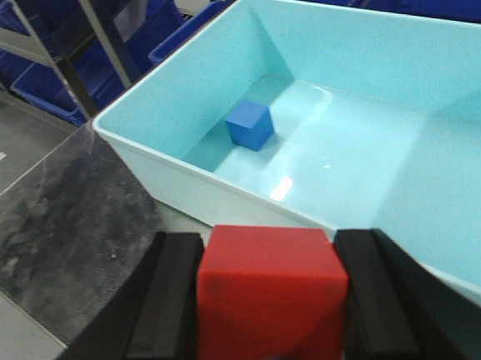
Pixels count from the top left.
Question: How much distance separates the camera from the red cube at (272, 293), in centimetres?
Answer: About 8.9cm from the camera.

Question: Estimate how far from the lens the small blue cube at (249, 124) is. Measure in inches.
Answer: Maybe 15.9in.

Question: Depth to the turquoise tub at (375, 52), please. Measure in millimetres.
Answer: I'd estimate 415mm.

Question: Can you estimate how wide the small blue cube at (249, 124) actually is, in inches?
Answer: 2.0in wide.

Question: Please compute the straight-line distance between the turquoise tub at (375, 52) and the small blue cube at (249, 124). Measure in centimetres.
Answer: The distance is about 14.5cm.

